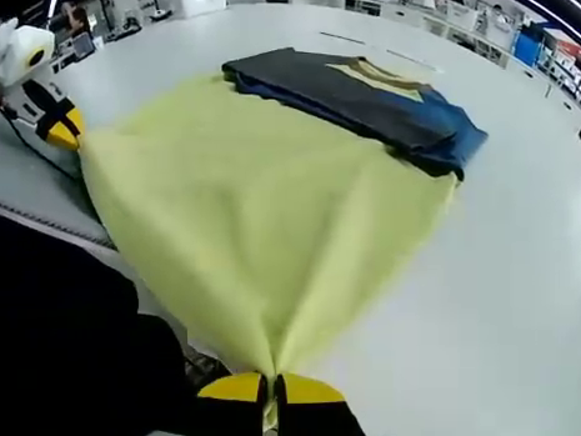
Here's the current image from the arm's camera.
What's the extra depth of the point at (477, 125) beyond the point at (487, 254)?
=> 12 cm
Which has the lower depth value, the point at (86, 242) or the point at (474, 201)?
=> the point at (86, 242)
Less than 50 cm between the lens and the point at (153, 106)? True or false?
=> true
Could you estimate how far the point at (339, 240) is from the camera?
=> 15 cm
Work out how far the point at (344, 66) is from the camera's viewpoint.
=> 35 cm
Estimate the true distance between the point at (487, 254) and the point at (344, 66).
=> 32 cm
I need the actual distance from the point at (86, 242) to the point at (477, 125), not the on-screen one.
=> 45 cm
